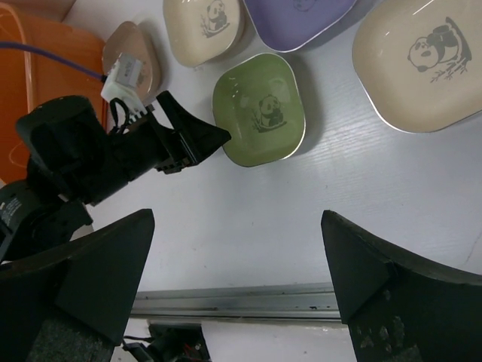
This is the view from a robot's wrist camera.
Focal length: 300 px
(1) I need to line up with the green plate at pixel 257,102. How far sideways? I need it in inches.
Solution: 0.7 inches to the right or so.
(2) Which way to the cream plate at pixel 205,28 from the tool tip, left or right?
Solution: Left, I think.
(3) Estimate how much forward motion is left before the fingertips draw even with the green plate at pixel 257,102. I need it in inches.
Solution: 11.5 inches more.
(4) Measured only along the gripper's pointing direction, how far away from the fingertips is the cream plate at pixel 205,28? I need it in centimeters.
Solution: 40.4 centimeters ahead.
